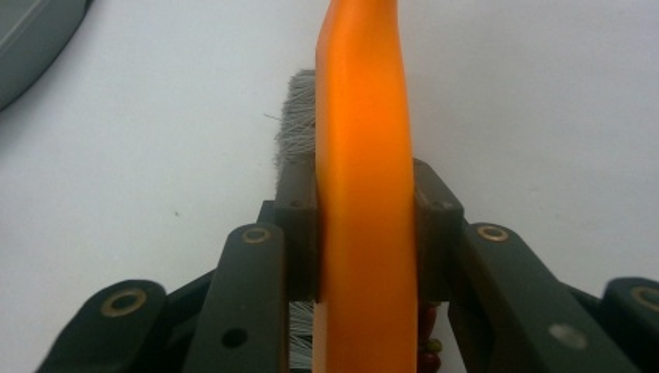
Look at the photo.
Along the viewing direction, how far away is pixel column 167, row 103 in cm? Just the number. -> 17.1
Work out how far pixel column 536, row 205 is from pixel column 167, row 103. Answer in cm. Just the number. -> 17.1
Depth of pixel column 616, row 56 from the viewer in cm? Just the number. -> 11.5
Between pixel column 449, row 84 and pixel column 261, row 92, what's closest to the camera? -> pixel column 449, row 84
